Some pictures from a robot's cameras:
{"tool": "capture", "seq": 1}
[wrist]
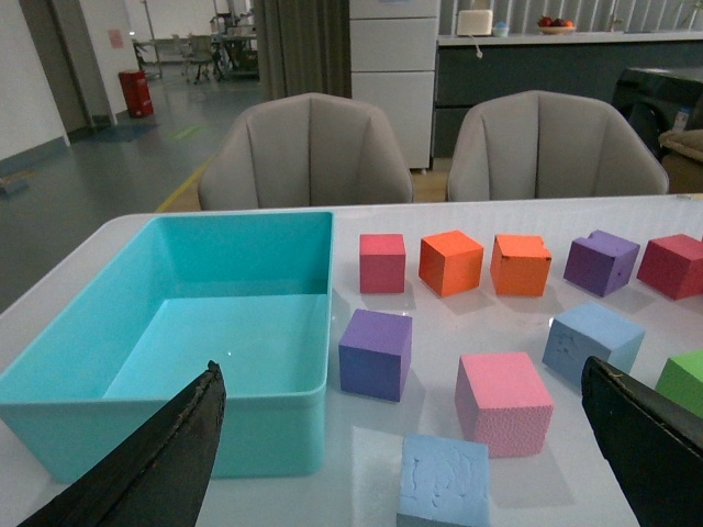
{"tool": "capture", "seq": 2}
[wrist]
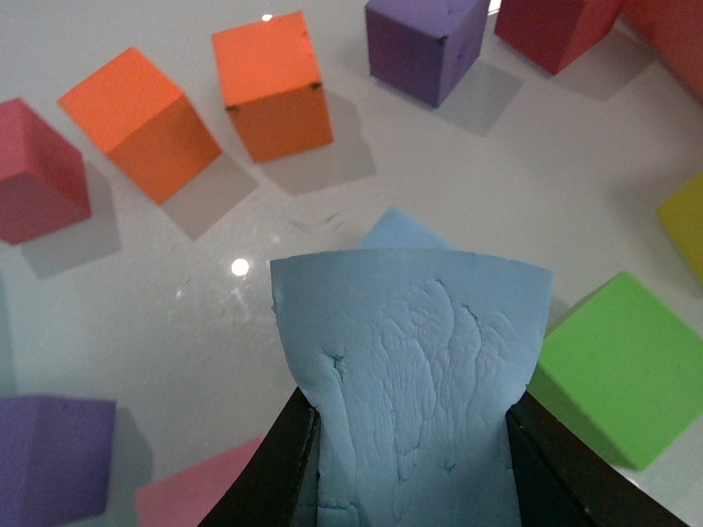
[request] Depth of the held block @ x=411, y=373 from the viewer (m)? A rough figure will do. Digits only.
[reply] 0.08
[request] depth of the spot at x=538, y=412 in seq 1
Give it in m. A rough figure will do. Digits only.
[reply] 0.34
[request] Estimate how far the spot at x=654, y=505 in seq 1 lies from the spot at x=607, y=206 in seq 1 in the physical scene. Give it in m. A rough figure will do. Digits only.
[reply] 0.88
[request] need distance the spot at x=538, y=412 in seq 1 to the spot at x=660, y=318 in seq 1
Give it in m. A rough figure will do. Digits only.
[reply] 0.31
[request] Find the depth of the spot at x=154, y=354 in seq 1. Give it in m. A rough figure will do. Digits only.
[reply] 0.50
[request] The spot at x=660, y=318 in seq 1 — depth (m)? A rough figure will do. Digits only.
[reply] 0.53
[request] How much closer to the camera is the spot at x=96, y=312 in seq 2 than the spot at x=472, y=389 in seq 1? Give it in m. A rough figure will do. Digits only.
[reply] 0.06
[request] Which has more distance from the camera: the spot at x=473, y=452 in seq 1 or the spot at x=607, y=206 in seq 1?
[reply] spot at x=607, y=206 in seq 1
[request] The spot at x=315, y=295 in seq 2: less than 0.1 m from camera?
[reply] yes
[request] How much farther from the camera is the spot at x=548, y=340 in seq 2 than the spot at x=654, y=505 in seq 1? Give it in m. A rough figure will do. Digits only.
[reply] 0.11
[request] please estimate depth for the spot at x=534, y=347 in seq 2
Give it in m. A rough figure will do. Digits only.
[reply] 0.09
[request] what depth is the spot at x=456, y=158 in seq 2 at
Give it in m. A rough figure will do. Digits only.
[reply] 0.30
